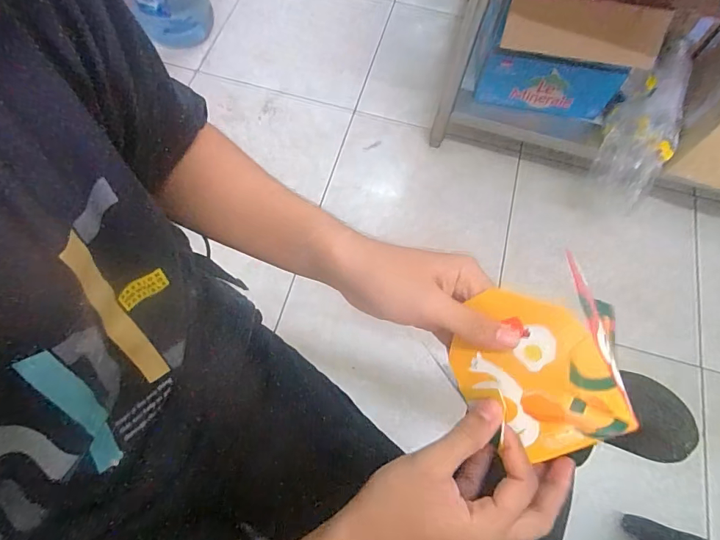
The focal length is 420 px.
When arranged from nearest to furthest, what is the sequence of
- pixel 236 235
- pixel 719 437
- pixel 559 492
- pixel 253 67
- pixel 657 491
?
pixel 559 492
pixel 236 235
pixel 657 491
pixel 719 437
pixel 253 67

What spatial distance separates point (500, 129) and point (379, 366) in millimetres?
876

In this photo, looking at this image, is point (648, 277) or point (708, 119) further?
point (648, 277)

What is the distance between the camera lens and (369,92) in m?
1.576

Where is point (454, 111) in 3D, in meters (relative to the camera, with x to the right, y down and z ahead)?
(0.324, -0.543, 1.436)

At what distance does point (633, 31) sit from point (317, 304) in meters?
1.095

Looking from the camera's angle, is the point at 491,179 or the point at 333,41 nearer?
the point at 491,179

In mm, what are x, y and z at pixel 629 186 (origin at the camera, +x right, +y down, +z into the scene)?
(780, -241, 1213)

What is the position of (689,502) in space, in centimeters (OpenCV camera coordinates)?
(82.8, 58.4, 105.3)

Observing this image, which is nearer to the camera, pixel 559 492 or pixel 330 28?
pixel 559 492

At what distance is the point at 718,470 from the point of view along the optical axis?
4.051 feet

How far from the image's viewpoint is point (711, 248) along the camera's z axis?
1.453 m

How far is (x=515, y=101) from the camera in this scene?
1354 mm

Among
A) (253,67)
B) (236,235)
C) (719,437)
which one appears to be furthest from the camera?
(253,67)

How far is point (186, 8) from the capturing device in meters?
1.586

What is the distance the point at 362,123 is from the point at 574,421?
1.448 metres

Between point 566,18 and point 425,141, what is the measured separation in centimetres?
56.6

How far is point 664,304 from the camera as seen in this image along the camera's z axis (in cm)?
131.5

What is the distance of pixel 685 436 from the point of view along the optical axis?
0.535m

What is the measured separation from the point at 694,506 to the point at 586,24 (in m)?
1.243

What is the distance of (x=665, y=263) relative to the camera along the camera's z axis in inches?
54.01

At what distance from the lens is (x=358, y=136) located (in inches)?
61.07

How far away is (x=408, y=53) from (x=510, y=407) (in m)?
1.699
